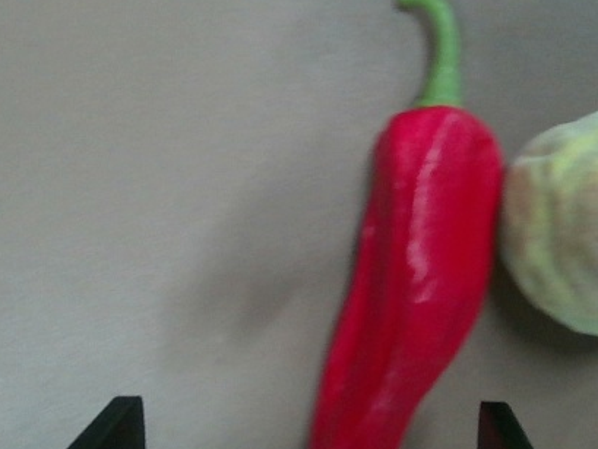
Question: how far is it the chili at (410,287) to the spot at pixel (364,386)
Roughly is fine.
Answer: Around 4 centimetres

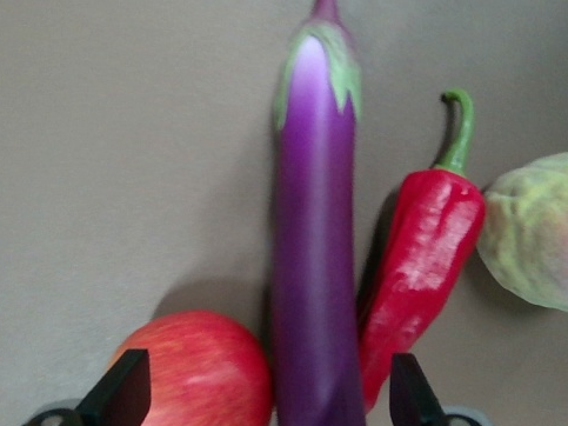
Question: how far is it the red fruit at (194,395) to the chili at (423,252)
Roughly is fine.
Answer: Around 12 centimetres

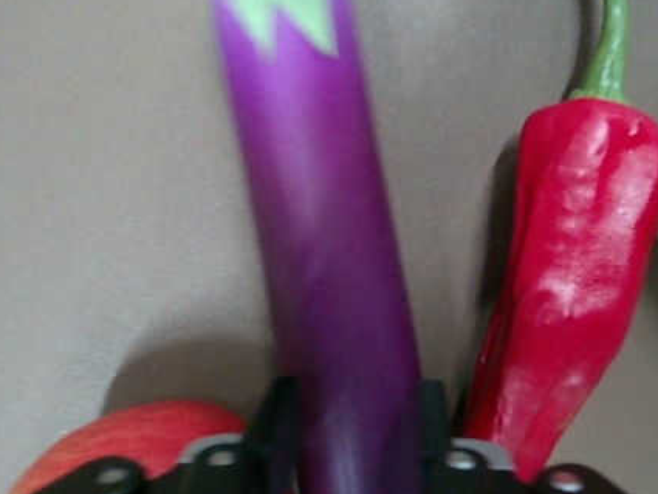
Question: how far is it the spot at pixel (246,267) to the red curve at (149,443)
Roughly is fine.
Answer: Around 6 centimetres

